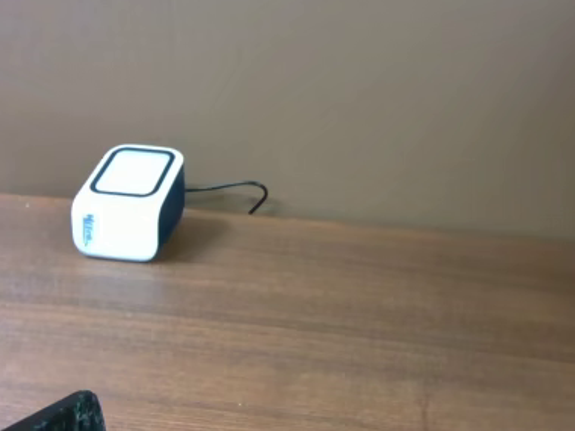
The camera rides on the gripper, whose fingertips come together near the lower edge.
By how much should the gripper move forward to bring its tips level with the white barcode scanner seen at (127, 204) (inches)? 15.0in
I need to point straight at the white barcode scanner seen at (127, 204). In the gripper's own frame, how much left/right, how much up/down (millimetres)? Left 214mm / down 103mm
